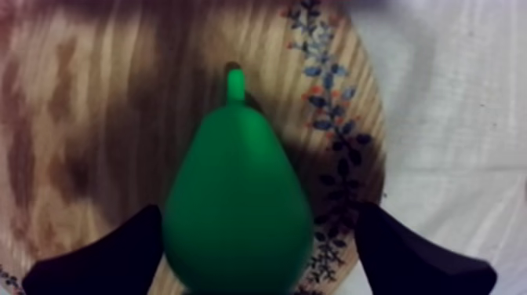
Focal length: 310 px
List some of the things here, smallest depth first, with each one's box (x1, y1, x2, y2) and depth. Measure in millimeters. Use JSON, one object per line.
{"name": "green pear", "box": [163, 70, 313, 294], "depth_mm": 92}
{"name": "round wooden plate", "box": [0, 0, 384, 294], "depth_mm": 128}

